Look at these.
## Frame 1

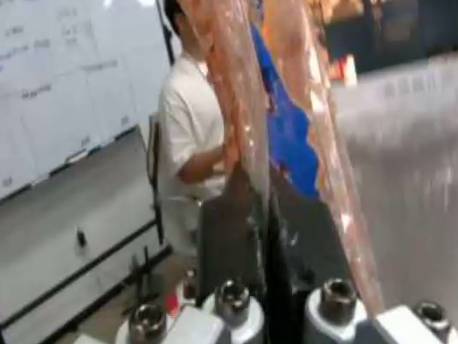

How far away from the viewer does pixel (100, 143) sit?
2.85 meters
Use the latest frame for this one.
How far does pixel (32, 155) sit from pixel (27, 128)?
0.13 meters
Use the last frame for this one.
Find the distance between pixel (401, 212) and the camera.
0.39 meters
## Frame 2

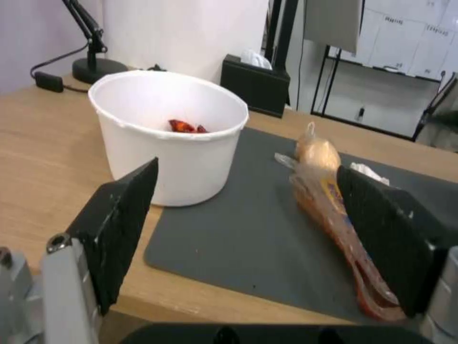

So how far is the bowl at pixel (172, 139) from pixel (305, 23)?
2.01 meters
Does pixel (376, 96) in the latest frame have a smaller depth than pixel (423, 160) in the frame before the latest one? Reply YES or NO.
NO
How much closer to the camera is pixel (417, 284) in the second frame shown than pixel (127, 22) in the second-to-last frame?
2.92 meters
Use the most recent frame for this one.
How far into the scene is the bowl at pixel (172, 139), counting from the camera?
0.26 meters
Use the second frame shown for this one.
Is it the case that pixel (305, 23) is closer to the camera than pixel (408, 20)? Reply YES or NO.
YES
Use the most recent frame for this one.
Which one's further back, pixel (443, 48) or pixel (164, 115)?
pixel (443, 48)
